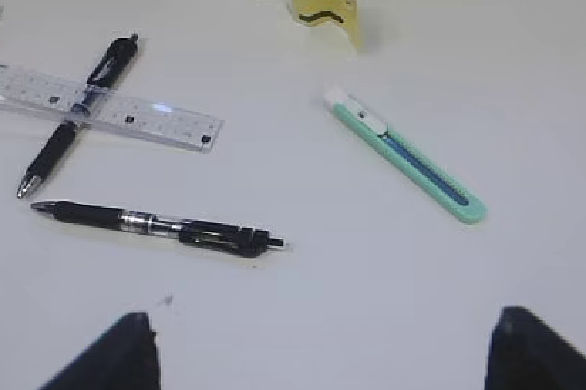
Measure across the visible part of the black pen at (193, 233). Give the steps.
Actual size ≈ 14.6 cm
Edges: (31, 206), (282, 248)
Size in the image = √((282 − 31)² + (248 − 206)²) = 254 px
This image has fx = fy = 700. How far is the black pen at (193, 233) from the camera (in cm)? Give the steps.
Depth = focal length × actual size / size in the image = 700 × 14.6 / 254 = 40.2 cm
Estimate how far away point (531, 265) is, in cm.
37.8
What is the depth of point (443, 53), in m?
0.48
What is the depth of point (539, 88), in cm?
46.0
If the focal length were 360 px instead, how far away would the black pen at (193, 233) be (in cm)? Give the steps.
Depth = focal length × actual size / size in the image = 360 × 14.6 / 254 = 20.7 cm
